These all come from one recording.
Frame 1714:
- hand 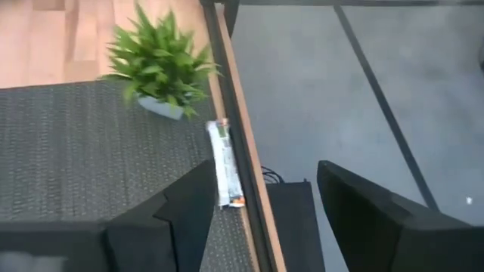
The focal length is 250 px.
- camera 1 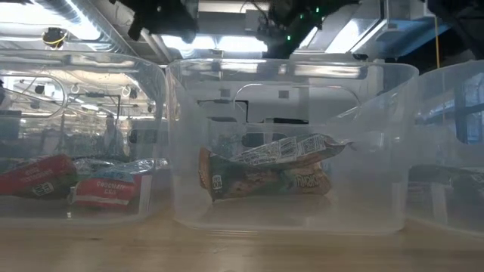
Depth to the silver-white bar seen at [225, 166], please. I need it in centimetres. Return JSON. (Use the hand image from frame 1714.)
{"value_cm": 36.7}

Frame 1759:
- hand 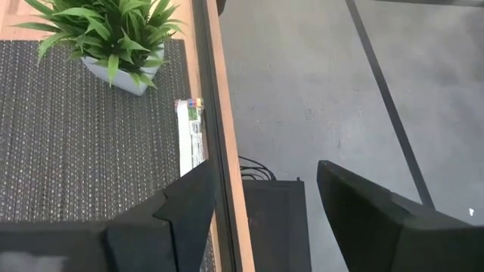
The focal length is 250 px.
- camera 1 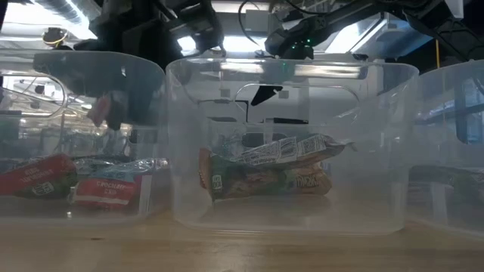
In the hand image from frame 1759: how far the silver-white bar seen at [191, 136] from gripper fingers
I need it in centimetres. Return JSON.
{"value_cm": 20.6}

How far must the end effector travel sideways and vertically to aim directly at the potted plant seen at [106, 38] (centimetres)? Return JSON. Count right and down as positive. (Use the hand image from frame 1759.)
{"right_cm": -13.4, "down_cm": -6.1}

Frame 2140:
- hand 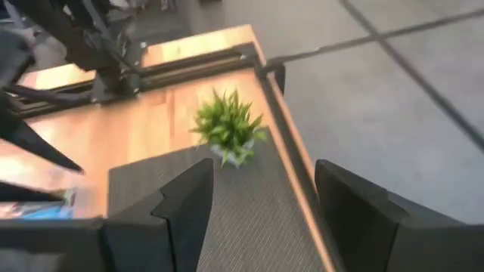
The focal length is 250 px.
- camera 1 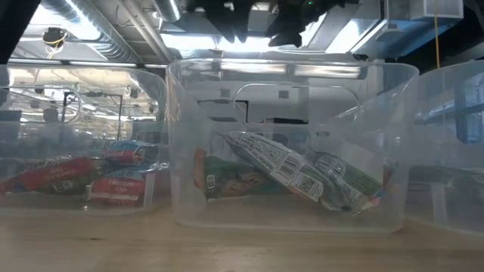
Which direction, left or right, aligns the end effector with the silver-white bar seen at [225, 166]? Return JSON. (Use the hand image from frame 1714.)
{"value": "left"}

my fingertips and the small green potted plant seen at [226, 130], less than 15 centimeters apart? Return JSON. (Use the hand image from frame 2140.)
{"value": false}

